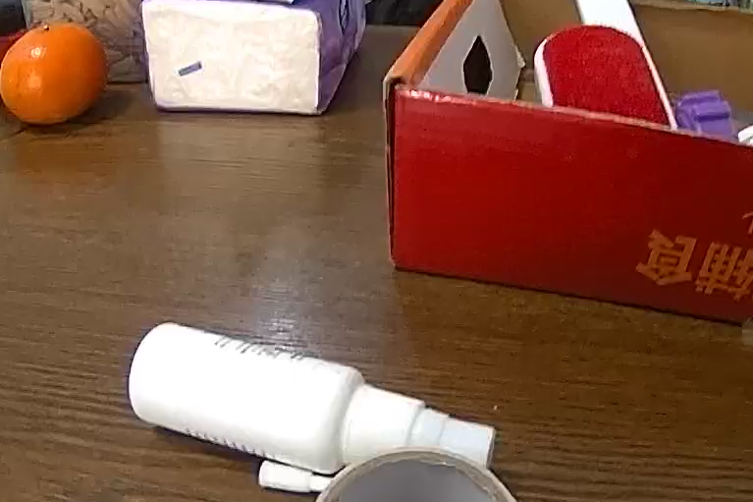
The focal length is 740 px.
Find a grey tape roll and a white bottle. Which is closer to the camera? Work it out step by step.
Grey tape roll: pixel (410, 486), depth ≈ 15.5 cm
White bottle: pixel (301, 411), depth ≈ 17.5 cm
Comparison: 15.5 < 17.5
Closer to the camera: grey tape roll
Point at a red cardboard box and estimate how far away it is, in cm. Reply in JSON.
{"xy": [509, 189], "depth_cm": 23.0}
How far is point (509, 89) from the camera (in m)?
0.38
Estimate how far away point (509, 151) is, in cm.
22.1
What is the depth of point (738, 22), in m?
0.37
